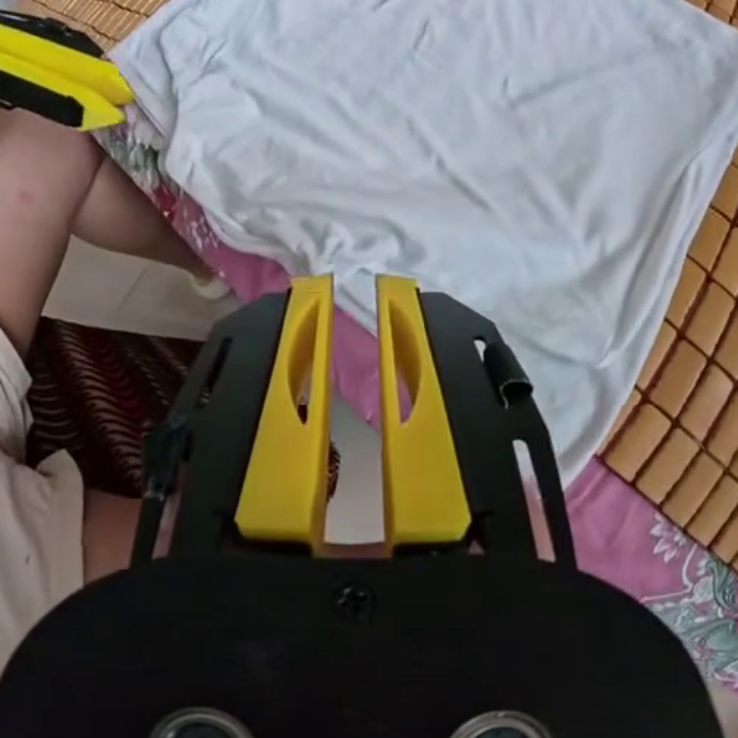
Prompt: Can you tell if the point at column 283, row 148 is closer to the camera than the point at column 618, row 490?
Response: No.

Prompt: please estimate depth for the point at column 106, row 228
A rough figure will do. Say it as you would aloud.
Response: Forty centimetres.

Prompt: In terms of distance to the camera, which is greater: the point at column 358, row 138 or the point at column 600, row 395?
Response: The point at column 358, row 138.

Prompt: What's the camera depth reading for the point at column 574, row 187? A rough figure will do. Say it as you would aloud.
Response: Nineteen centimetres.

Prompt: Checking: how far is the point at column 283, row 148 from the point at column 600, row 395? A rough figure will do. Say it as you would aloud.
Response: Twenty-four centimetres.

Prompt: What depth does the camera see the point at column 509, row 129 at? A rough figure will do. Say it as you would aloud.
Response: Twenty centimetres.

